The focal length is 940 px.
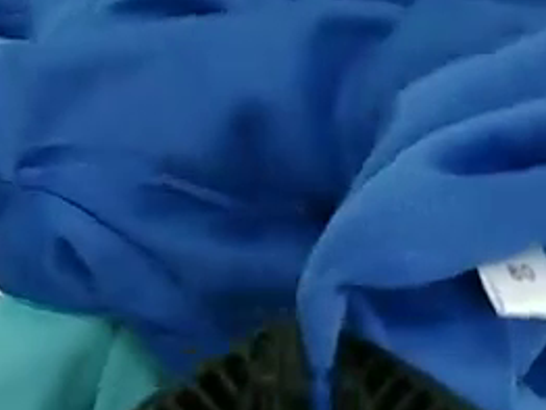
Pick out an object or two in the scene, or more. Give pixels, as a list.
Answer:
- blue shirt (319, 73)
- teal shirt (11, 388)

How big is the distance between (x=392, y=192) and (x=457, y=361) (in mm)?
37

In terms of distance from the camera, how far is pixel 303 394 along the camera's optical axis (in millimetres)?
125

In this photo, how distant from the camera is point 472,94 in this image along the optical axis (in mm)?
147

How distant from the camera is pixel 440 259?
0.14 meters

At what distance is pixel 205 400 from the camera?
0.374ft

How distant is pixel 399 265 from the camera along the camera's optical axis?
0.14 meters

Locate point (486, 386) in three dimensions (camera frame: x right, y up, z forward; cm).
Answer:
(3.6, -3.1, 15.6)

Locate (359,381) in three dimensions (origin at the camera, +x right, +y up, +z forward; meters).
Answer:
(0.011, -0.022, 0.119)

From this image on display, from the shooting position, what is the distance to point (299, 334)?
5.24 inches

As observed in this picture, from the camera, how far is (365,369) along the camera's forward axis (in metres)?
0.12

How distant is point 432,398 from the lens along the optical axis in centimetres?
11.2
